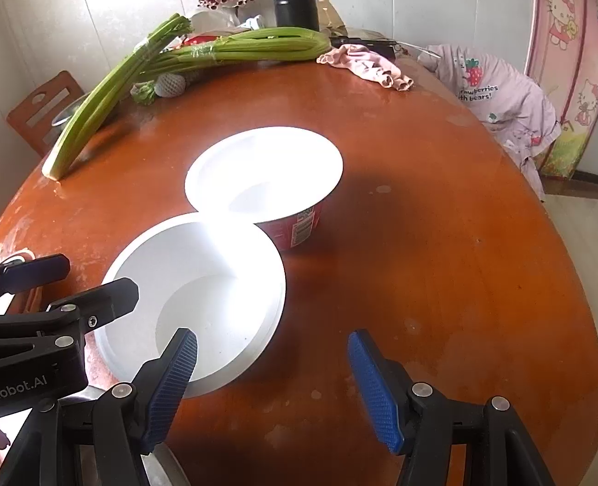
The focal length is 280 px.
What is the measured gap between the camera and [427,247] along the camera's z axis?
0.204 meters

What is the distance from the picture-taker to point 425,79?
435 millimetres

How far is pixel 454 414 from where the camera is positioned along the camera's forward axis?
6.6cm

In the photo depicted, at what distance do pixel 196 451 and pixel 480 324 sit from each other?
0.658 feet

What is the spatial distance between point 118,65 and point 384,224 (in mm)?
512

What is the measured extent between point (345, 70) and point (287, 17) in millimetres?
227

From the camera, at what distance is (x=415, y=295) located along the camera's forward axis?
18.1 centimetres

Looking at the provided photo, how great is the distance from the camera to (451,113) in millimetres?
346

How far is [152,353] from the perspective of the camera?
0.482ft

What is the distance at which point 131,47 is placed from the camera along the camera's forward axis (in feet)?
2.669

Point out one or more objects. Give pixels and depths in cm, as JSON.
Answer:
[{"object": "wide white foam bowl", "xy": [198, 299], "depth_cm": 18.1}, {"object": "red printed wall", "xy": [267, 179], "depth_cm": 24.4}]

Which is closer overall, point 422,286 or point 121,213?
point 422,286

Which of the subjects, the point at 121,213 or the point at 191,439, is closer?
the point at 191,439

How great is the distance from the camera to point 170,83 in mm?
430

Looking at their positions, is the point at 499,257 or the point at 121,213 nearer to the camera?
the point at 499,257

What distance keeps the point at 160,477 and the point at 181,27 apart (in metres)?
0.658

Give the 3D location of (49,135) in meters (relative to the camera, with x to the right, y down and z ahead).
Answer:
(-0.993, -0.466, 0.755)

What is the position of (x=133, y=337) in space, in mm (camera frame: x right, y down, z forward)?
(-96, 54, 139)
